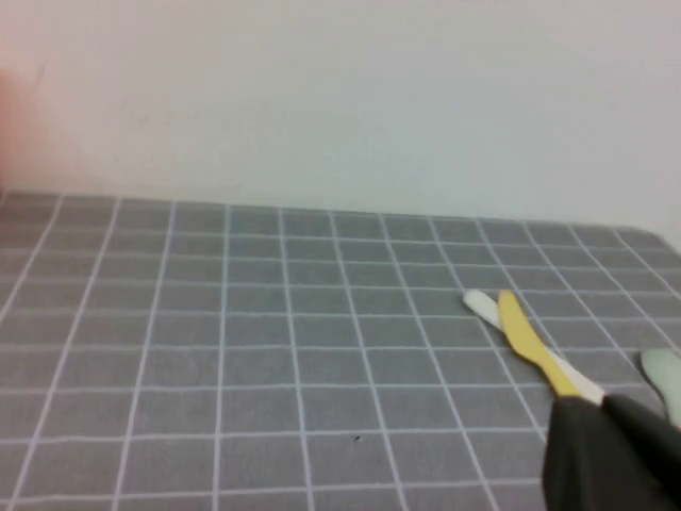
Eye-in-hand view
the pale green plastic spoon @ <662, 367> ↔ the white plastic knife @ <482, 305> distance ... 13.6 cm.
